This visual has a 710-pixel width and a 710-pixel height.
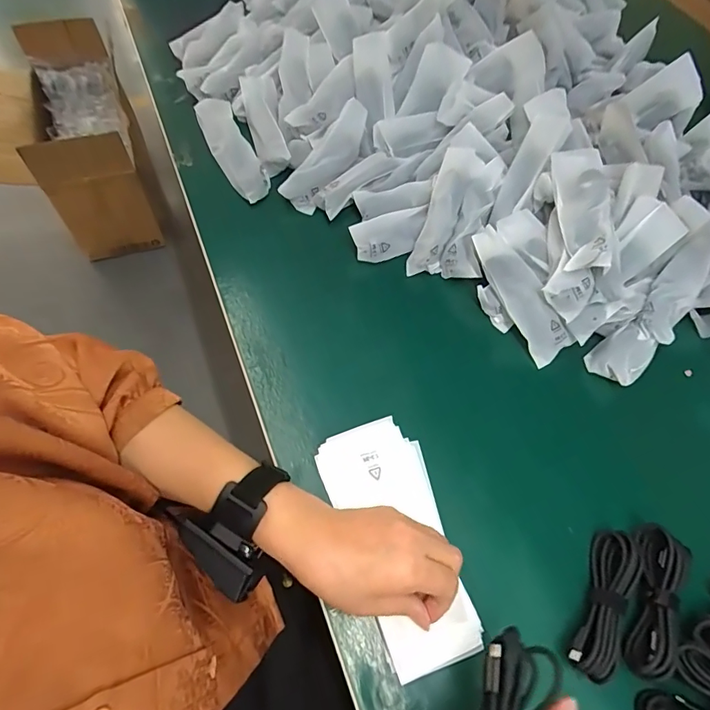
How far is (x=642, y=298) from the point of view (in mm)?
475

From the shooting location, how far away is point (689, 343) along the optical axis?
52.0 centimetres

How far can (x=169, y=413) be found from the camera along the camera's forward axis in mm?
341

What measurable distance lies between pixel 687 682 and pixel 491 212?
45.3cm

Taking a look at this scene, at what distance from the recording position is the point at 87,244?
1.445 meters

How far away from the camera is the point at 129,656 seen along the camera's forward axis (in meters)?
0.209

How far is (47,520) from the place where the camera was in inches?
8.30

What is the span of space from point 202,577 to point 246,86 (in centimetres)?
59.7

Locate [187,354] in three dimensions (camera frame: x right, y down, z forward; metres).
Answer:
(-0.634, -0.001, 1.723)

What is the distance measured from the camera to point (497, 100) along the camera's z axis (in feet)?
1.753

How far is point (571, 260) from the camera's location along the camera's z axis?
0.439 metres

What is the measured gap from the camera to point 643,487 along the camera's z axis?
0.527m

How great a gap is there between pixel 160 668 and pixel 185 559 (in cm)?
13.8

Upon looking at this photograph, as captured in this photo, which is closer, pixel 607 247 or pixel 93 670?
pixel 93 670

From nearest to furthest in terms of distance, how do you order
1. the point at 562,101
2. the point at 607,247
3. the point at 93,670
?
the point at 93,670 < the point at 607,247 < the point at 562,101

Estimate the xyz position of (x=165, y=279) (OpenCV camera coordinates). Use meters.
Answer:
(-0.650, -0.259, 1.559)

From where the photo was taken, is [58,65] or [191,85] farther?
[58,65]

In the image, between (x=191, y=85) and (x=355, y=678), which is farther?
(x=191, y=85)

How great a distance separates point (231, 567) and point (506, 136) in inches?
22.68

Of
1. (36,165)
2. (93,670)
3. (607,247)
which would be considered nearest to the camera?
(93,670)

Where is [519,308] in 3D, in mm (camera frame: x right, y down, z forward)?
(172, -49, 476)

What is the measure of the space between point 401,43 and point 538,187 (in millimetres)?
264
